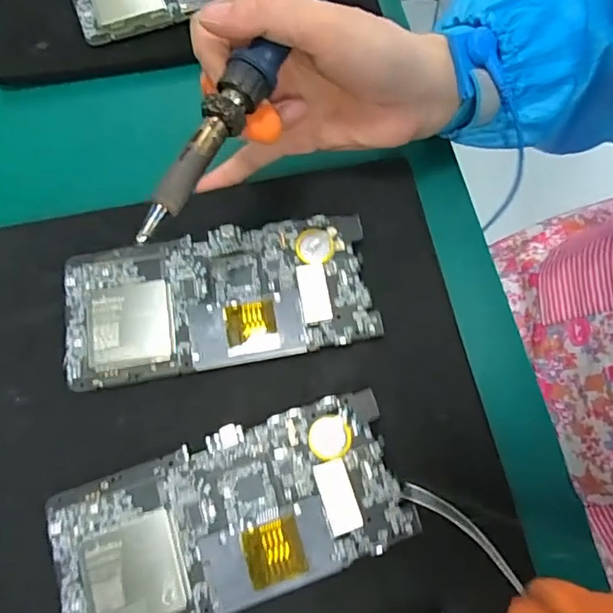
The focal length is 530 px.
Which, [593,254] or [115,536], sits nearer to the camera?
[115,536]

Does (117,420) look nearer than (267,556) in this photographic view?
No

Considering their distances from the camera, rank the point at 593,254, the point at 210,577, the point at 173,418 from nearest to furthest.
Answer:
1. the point at 210,577
2. the point at 173,418
3. the point at 593,254

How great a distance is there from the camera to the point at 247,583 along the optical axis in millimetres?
230

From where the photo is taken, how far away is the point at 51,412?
0.27 m

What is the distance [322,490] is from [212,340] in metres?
0.09

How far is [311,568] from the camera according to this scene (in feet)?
0.75

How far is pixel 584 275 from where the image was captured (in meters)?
0.39

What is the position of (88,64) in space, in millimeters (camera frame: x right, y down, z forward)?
(-132, -149, 342)

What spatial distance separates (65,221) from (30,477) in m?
0.13

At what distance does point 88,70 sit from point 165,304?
169mm

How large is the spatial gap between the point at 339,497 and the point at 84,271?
6.85 inches

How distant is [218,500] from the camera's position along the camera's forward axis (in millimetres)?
247

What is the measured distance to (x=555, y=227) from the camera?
47.0 centimetres

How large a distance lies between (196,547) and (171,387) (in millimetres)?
75

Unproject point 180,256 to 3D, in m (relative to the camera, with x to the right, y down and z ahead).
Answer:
(-0.065, -0.026, 0.289)

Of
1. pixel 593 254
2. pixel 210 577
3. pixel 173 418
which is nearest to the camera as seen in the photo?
pixel 210 577

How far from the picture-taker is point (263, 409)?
0.850ft

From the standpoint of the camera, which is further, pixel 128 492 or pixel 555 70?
pixel 555 70

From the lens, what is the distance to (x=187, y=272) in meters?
0.28

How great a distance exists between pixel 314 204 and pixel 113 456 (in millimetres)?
166

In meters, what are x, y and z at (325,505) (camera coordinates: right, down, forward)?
(0.010, 0.091, 0.240)

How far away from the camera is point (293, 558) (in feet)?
0.77
